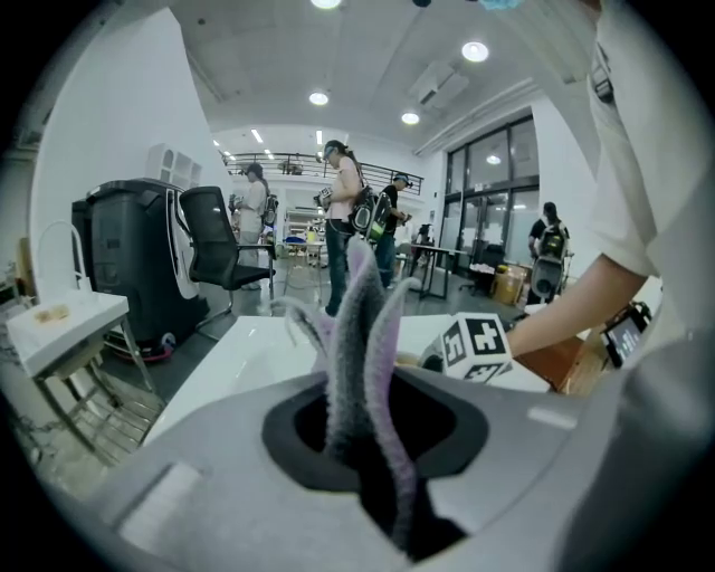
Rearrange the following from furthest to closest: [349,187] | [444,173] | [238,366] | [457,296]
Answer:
[444,173] > [457,296] > [349,187] > [238,366]

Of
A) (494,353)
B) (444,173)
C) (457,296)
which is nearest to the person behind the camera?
(494,353)

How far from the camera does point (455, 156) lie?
4884 millimetres

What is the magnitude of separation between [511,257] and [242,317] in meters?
5.105

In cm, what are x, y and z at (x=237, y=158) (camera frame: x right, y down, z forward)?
(-479.6, -465.2, 445.6)

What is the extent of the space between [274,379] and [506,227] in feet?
17.168

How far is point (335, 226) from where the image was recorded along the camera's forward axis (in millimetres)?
1286

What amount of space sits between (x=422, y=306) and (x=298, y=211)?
545.8 centimetres

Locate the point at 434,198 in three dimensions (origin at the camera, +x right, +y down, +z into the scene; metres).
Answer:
(2.532, -3.237, 5.761)

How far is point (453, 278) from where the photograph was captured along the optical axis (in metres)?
4.572

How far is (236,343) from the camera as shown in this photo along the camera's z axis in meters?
0.325

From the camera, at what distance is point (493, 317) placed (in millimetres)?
199

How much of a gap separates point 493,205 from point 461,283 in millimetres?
2477

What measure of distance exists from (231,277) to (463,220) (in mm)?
6124

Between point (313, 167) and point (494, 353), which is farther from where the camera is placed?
point (313, 167)

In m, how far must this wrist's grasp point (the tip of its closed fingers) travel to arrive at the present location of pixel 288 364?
0.291

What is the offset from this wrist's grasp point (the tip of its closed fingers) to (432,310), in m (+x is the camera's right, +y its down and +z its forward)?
(0.893, 0.311, 2.102)

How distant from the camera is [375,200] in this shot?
1.272 m

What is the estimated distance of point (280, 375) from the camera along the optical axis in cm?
28.2

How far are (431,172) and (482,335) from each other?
7.415m

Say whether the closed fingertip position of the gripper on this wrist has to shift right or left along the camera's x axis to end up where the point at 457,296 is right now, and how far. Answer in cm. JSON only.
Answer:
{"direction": "right", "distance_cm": 167.9}

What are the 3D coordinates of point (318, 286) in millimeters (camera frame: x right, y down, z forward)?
(-732, 46, 2509)

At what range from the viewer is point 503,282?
2880 mm

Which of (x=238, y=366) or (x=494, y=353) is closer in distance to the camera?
(x=494, y=353)

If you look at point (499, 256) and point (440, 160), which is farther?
point (440, 160)

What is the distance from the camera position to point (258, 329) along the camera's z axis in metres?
0.399

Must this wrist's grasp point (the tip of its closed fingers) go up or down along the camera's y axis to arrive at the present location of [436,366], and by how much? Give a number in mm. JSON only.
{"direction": "down", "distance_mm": 99}
